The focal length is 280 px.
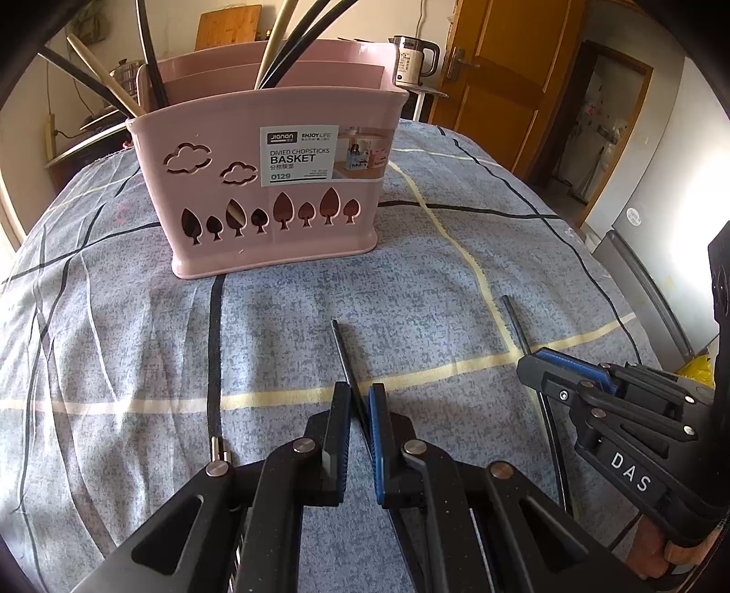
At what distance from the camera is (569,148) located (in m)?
2.038

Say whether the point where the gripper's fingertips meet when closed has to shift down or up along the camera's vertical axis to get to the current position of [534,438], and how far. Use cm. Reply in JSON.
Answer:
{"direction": "down", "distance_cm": 3.0}

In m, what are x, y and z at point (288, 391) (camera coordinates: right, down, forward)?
(-0.034, 0.033, 0.123)

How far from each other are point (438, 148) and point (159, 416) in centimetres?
44.5

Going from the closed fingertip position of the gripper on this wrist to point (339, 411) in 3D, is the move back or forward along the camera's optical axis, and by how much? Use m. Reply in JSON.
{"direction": "back", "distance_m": 0.033}

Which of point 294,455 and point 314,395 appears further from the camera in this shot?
point 314,395

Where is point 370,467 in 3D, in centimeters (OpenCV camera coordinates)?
(0.4, 6.3, 10.9)

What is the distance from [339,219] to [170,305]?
116 millimetres

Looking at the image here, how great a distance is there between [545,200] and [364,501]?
303.2 centimetres

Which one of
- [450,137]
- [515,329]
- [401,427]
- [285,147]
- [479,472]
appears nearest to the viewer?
[479,472]

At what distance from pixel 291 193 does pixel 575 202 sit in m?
3.806

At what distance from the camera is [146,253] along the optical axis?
16.1cm

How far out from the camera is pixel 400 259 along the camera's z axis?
0.601 feet

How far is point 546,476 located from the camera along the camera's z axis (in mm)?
108

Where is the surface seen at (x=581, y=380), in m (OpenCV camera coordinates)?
(0.108, 0.030, 0.104)

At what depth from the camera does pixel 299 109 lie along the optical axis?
10.0 centimetres

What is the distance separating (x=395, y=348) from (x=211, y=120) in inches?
5.77

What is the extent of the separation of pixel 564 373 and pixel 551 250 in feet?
0.565

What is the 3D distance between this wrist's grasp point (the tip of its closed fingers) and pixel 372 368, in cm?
1.3

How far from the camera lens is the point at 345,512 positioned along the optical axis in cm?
9.6

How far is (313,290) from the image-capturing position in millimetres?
159

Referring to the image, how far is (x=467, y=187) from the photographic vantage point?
276mm

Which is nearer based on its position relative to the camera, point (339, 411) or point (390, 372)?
point (339, 411)

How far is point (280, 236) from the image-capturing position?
0.161 meters

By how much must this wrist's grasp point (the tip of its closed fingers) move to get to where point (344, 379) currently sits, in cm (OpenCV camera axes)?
(-0.8, -0.6, 0.1)

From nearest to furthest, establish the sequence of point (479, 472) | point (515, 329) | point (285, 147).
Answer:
point (479, 472) → point (285, 147) → point (515, 329)

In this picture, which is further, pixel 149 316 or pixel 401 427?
pixel 149 316
